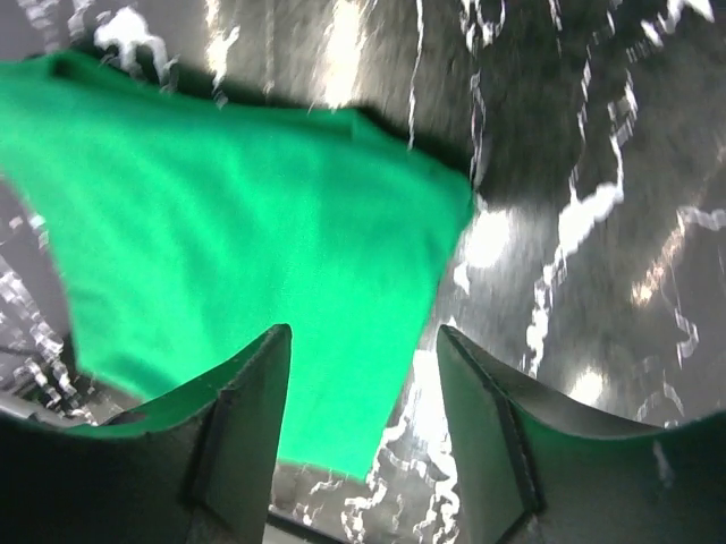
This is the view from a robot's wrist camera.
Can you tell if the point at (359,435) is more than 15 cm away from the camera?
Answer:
Yes.
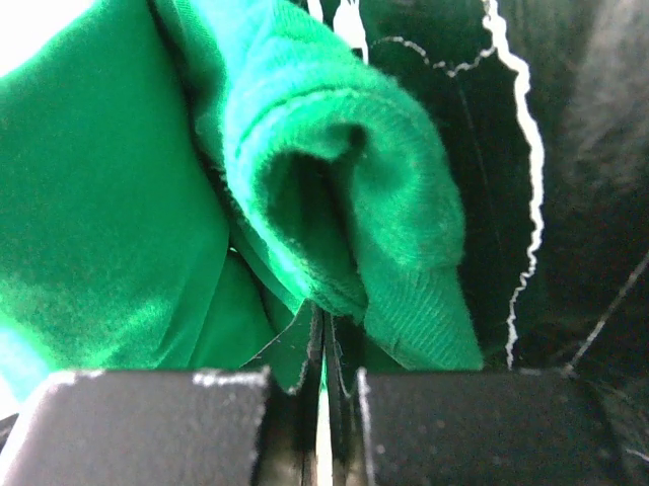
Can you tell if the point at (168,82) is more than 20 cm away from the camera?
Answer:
No.
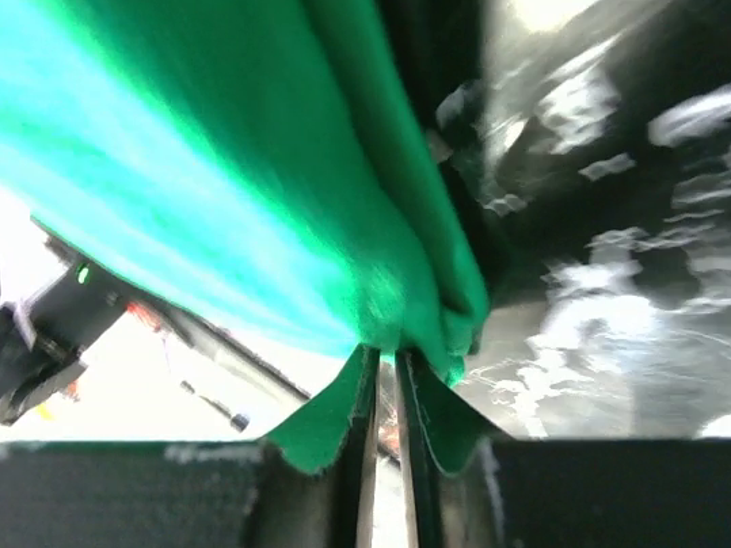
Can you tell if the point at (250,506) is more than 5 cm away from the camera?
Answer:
No.
